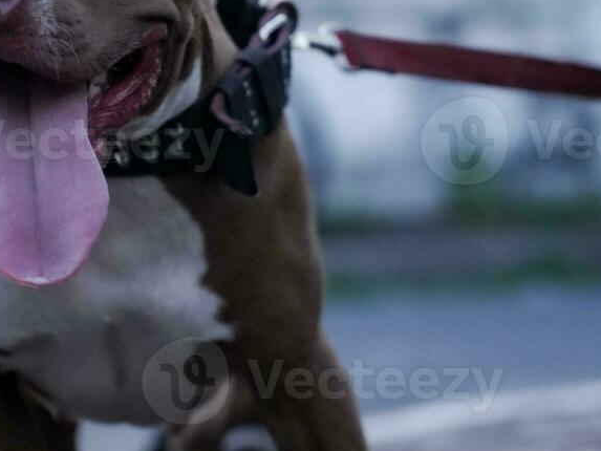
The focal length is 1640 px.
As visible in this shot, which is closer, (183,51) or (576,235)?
(183,51)

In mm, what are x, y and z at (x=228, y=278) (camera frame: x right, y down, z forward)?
(-109, 80, 2476)

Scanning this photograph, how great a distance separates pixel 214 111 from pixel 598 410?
293 cm

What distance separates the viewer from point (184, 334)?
2.55 metres

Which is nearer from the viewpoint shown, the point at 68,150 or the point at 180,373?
the point at 68,150

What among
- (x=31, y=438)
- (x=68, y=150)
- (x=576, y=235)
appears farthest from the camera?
(x=576, y=235)

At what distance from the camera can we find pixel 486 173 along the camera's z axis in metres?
11.1

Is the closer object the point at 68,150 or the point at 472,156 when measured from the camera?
the point at 68,150

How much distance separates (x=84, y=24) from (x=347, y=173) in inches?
348

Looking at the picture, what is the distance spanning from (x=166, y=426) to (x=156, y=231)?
0.51 m

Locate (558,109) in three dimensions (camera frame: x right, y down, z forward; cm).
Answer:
(174, -78, 1107)

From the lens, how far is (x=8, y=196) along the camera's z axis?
2.19 meters

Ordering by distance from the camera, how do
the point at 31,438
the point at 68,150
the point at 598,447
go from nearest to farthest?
the point at 68,150, the point at 31,438, the point at 598,447

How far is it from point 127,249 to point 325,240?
822 cm

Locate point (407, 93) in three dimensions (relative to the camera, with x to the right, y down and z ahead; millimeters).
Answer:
(719, -885, 11023)

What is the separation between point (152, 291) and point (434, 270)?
25.6 feet

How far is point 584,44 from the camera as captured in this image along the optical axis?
11.4 m

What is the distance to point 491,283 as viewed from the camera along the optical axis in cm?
985

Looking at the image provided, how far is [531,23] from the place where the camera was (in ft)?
37.3

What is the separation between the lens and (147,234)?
2.47 meters

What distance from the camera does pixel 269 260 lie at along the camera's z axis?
8.18 feet

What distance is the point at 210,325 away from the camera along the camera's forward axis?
2523 millimetres

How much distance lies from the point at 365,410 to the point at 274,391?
317cm
